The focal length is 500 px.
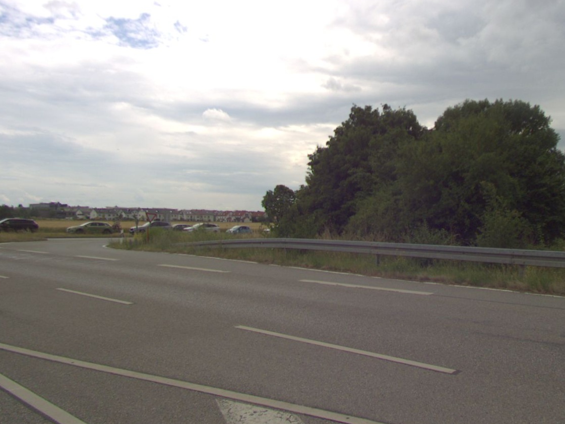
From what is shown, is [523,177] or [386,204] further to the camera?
[523,177]

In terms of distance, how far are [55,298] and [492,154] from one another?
14387mm

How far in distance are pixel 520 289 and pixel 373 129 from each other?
24405 millimetres

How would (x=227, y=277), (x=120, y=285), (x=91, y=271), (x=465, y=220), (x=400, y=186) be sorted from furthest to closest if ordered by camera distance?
(x=400, y=186) > (x=465, y=220) > (x=91, y=271) > (x=227, y=277) > (x=120, y=285)

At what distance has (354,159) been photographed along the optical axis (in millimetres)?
29574

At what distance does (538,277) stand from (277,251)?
354 inches

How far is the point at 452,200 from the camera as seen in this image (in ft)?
58.1

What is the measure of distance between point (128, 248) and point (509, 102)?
916 inches

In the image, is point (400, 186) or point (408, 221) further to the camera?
point (400, 186)

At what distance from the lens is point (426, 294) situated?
922 cm

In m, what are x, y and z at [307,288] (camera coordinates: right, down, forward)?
(0.53, 1.52, 10.28)

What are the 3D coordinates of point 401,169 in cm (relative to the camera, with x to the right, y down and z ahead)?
(449, -154, 1850)

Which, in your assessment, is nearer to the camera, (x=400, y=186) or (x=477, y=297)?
(x=477, y=297)

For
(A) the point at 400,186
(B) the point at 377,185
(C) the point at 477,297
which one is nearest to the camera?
(C) the point at 477,297

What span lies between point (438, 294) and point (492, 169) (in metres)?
9.45

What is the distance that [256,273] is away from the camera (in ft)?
43.9

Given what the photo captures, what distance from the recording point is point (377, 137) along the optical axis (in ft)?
108

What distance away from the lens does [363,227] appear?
20.2 m

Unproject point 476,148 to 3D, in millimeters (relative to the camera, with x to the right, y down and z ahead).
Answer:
(7228, -2296, 18158)

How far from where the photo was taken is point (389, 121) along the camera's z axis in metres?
33.1

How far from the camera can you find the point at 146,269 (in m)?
14.8

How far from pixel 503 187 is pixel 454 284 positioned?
8763 mm

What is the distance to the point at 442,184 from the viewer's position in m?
17.9
